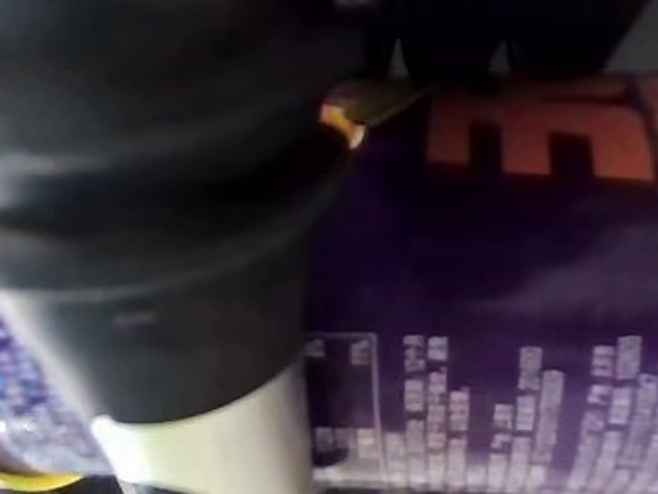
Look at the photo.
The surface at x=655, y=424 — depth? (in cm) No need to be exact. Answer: 7 cm
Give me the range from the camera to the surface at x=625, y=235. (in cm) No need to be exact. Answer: 7 cm
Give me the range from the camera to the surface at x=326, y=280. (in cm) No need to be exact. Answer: 7 cm
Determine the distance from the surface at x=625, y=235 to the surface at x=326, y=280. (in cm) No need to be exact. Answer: 4 cm
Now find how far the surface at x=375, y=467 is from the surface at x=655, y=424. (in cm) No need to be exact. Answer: 4 cm
